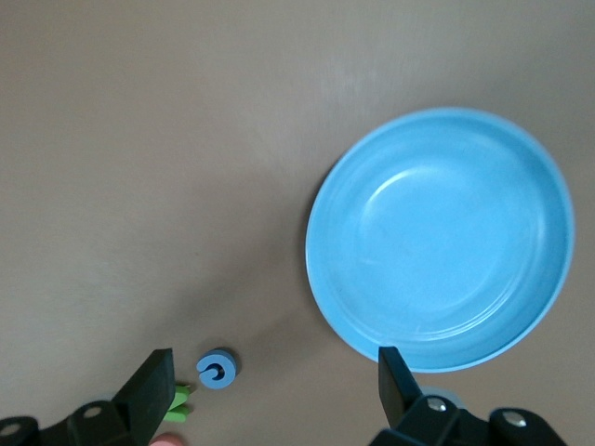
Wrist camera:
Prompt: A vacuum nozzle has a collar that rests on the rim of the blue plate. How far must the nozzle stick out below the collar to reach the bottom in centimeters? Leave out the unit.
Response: 1.9

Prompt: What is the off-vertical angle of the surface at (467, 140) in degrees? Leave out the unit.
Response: 64

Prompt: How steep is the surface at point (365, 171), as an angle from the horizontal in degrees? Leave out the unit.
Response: 12

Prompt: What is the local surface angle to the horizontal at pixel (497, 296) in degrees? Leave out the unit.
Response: 17

